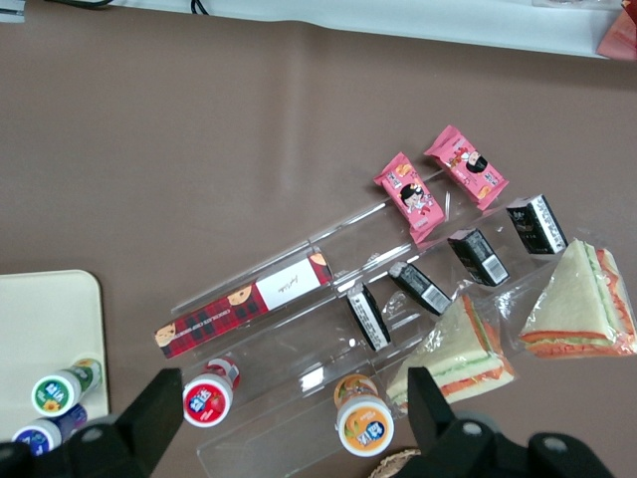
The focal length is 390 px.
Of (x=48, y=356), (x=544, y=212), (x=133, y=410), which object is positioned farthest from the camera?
(x=48, y=356)

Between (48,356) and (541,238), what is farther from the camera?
(48,356)

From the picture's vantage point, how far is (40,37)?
1.933 ft

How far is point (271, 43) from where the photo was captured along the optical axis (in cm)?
60.6

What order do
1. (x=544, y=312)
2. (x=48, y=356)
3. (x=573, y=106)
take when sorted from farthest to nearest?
(x=573, y=106) > (x=48, y=356) > (x=544, y=312)

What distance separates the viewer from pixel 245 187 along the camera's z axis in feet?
1.97

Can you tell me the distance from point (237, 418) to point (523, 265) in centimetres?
50.0

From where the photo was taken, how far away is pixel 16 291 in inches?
22.75

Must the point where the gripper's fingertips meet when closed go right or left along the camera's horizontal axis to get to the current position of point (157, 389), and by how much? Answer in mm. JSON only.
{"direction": "left", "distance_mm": 42}

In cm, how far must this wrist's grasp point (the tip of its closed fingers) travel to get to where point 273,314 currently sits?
42.8

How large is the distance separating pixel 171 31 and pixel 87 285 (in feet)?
1.37

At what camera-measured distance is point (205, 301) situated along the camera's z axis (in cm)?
59.2

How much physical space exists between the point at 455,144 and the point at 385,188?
0.387 ft

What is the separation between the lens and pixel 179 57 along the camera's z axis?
0.60 metres

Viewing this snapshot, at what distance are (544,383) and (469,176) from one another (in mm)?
363

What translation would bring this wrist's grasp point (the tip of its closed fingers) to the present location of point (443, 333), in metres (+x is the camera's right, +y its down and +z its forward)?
(0.143, 0.051, 0.270)

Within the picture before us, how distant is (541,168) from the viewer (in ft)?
2.04

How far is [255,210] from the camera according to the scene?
600 mm

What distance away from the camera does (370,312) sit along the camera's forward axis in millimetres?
467

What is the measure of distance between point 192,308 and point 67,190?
26.6 cm

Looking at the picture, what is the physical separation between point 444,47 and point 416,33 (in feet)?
0.17

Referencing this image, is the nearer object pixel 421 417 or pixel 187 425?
pixel 421 417

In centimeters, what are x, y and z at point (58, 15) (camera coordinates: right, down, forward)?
(-41.1, -34.8, 59.1)

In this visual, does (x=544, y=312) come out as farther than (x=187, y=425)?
No

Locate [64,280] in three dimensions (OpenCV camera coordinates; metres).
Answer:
(-0.396, 0.062, 0.582)

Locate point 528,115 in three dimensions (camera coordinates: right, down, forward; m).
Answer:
(0.335, -0.204, 0.621)

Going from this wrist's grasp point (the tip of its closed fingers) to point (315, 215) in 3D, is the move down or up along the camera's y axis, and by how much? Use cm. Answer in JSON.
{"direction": "up", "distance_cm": 9.1}
